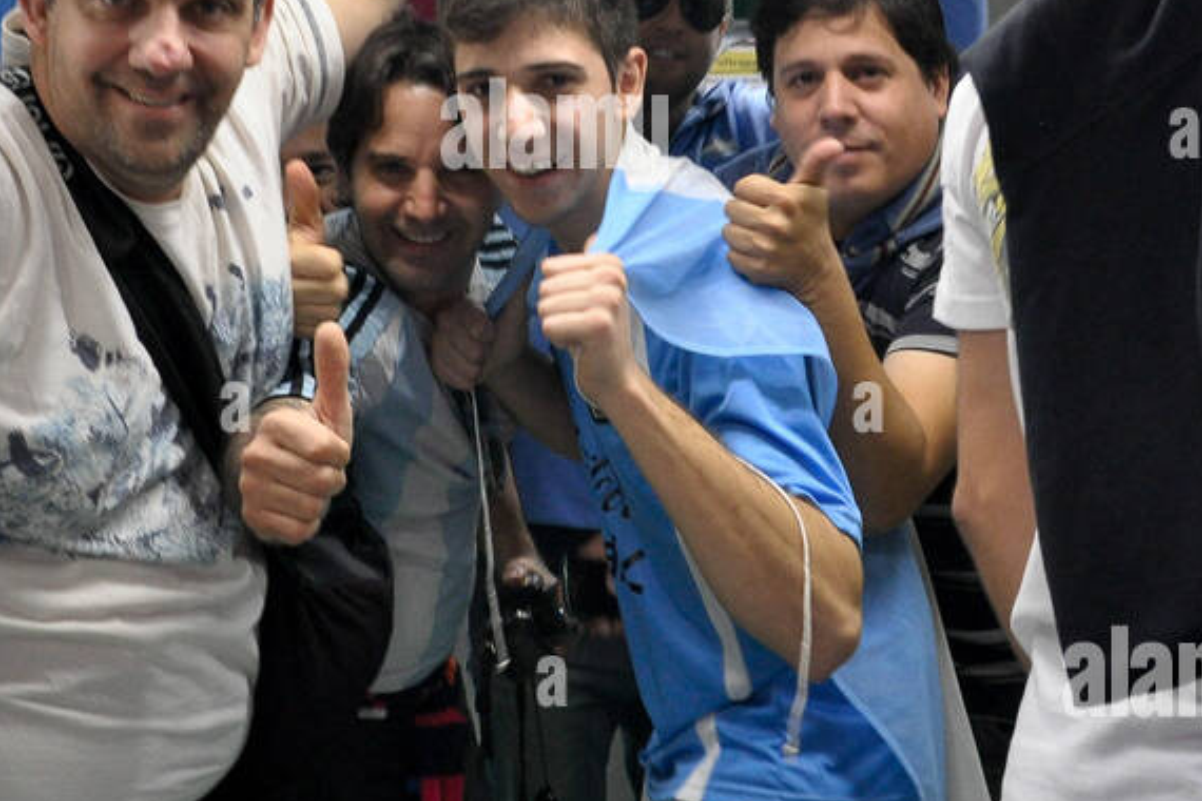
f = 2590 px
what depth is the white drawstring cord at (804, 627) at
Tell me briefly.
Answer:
Roughly 7.3 ft from the viewpoint.
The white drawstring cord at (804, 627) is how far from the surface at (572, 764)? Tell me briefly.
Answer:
approx 1.7 ft
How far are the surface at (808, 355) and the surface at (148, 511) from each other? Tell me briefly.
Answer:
Around 2.0 ft.
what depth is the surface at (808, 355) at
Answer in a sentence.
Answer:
That's 7.6 ft.
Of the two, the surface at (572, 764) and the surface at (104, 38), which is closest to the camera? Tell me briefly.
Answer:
The surface at (104, 38).
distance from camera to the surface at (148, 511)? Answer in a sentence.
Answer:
The surface at (148, 511) sits about 6.9 ft away.
